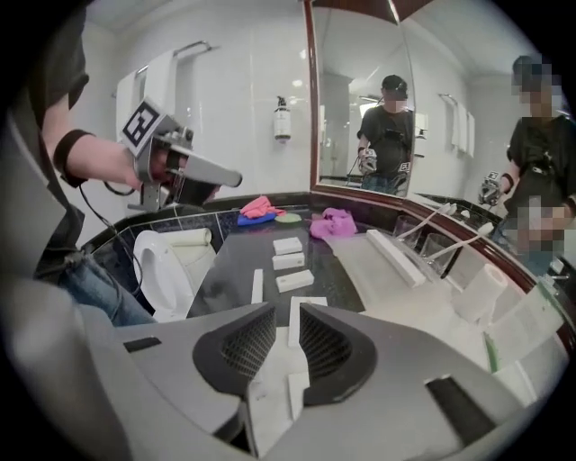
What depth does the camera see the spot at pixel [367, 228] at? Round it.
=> Close to 47 cm.
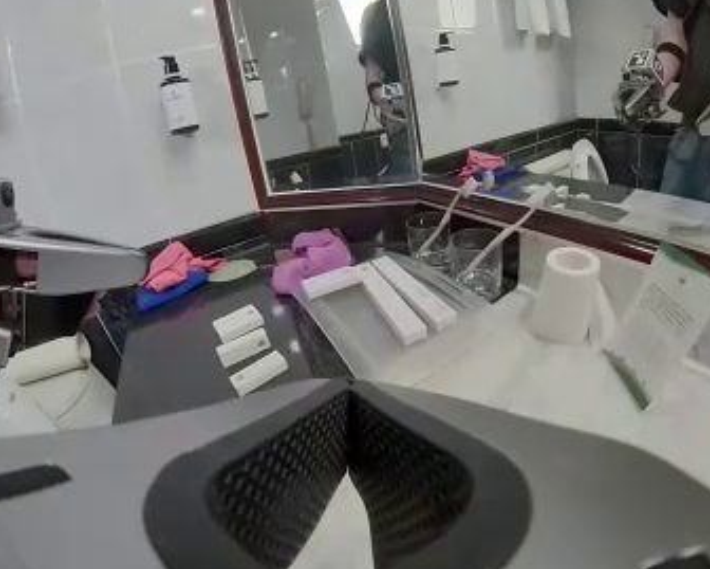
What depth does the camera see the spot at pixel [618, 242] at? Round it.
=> Close to 30 cm.
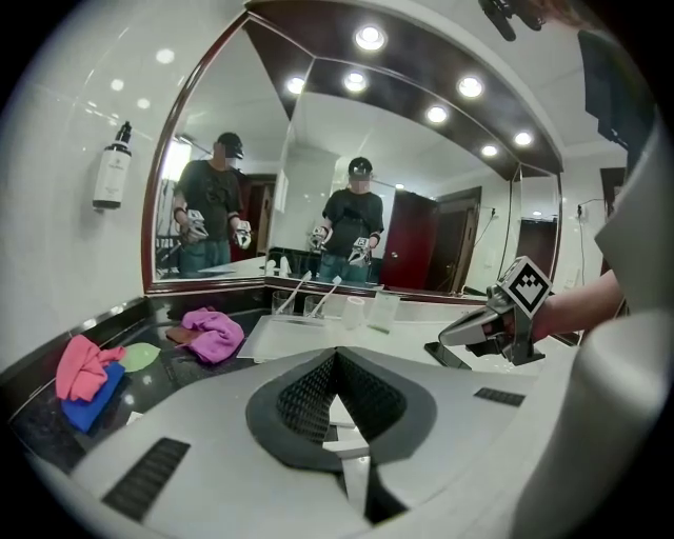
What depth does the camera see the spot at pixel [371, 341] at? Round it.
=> Close to 49 cm.
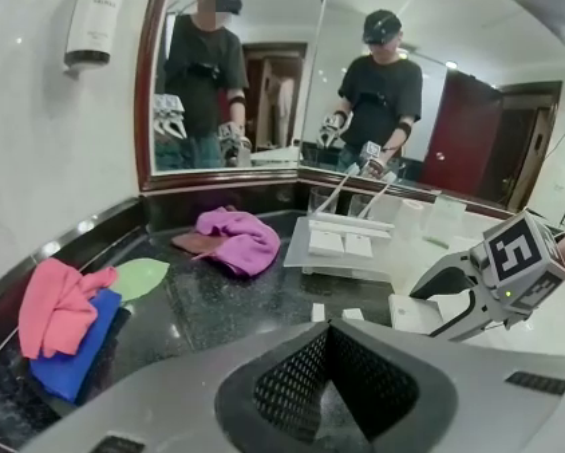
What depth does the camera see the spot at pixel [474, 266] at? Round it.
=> Close to 18 cm.
